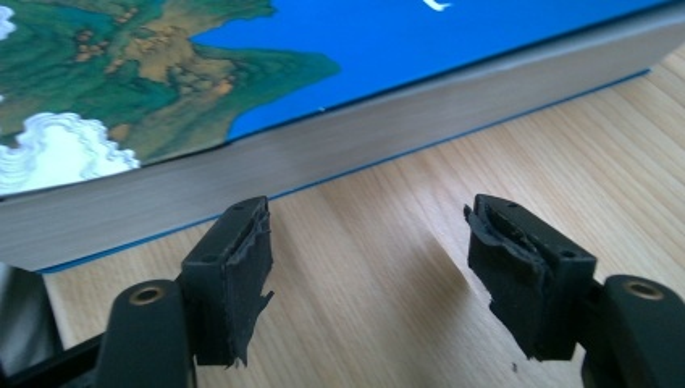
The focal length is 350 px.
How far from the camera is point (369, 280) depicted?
0.350 ft

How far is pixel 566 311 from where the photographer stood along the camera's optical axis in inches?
2.60

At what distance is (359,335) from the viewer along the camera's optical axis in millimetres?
100

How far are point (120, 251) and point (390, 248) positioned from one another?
81 millimetres

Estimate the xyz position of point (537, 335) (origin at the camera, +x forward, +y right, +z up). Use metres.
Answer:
(0.069, 0.038, -0.028)

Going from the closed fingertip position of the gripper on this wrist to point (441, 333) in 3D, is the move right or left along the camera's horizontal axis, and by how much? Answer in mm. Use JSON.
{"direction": "right", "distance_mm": 20}

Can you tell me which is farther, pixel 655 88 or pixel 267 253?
pixel 655 88

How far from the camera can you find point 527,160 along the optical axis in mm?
129

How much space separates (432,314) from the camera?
0.342 ft

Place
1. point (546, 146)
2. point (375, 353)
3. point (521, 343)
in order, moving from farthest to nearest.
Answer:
point (546, 146) → point (375, 353) → point (521, 343)

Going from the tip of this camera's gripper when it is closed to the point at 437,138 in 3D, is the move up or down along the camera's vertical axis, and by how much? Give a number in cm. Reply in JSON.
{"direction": "up", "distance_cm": 2.6}

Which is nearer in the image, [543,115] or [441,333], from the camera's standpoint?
[441,333]

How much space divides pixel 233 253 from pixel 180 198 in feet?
0.115

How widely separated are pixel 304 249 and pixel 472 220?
5.0cm

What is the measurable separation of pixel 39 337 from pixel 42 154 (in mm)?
56

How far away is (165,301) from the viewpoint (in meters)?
0.060

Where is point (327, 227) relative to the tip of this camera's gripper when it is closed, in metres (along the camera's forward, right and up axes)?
(0.000, -0.014, -0.004)

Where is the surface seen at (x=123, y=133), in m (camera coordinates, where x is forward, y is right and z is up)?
(0.078, -0.049, 0.014)

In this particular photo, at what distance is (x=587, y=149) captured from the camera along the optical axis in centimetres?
13.4

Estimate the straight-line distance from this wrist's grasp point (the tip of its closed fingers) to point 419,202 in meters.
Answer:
0.019

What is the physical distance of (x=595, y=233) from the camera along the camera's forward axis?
0.392 feet

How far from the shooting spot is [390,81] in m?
0.089

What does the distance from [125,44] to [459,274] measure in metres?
0.114

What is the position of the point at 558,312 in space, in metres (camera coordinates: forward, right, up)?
(0.066, 0.041, -0.023)

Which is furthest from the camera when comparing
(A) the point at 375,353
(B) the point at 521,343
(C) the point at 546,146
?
(C) the point at 546,146

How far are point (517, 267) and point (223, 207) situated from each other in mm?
70
